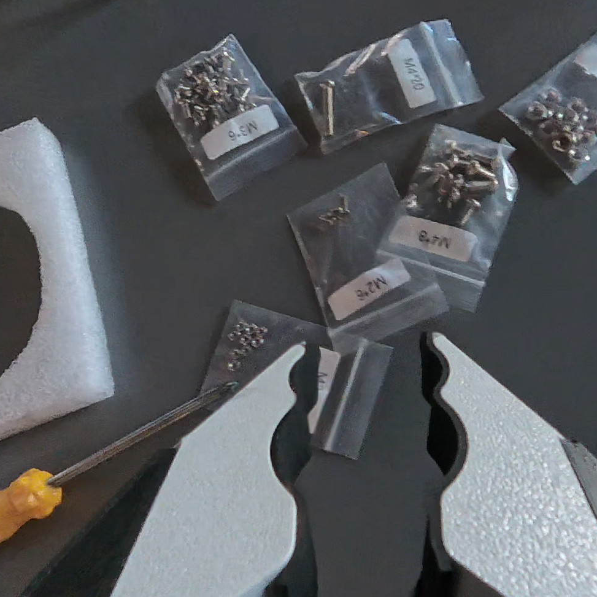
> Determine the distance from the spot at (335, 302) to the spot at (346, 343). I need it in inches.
Straight line: 0.6 in.
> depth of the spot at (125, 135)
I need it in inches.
9.1 in, roughly.
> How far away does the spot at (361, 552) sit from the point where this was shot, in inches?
Around 5.8 in.
